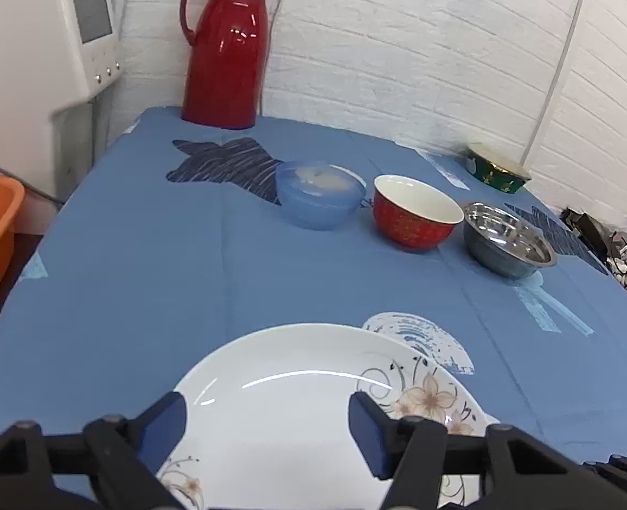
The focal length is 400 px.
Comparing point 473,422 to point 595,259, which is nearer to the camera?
point 473,422

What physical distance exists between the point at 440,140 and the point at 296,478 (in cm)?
85.0

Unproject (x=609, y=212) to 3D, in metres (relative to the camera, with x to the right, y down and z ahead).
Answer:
(0.984, -0.174, 1.078)

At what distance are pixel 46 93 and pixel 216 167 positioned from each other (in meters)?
0.290

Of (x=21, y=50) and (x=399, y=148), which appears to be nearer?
(x=21, y=50)

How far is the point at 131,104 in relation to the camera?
2.351 feet

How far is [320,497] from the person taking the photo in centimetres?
17.8

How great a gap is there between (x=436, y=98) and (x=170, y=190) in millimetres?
640

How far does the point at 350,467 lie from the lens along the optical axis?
0.635ft

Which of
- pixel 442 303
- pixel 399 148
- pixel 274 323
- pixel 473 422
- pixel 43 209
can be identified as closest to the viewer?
pixel 473 422

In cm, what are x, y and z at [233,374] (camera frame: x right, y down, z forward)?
(-4.3, 6.4, 20.9)

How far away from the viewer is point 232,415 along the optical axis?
0.645ft

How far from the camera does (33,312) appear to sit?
245 millimetres

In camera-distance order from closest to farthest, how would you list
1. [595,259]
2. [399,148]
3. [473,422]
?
1. [473,422]
2. [595,259]
3. [399,148]

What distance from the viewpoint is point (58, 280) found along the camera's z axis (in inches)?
10.99

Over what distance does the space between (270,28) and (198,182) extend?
1.356ft

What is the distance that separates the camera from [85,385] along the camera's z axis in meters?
0.213

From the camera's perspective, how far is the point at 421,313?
0.358 meters

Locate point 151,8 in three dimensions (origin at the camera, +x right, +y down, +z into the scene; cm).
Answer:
(-29.2, -47.5, 61.7)

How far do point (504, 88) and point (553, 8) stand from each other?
26.5 centimetres

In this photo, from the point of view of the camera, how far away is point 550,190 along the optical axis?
3.283 ft

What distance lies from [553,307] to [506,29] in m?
0.659
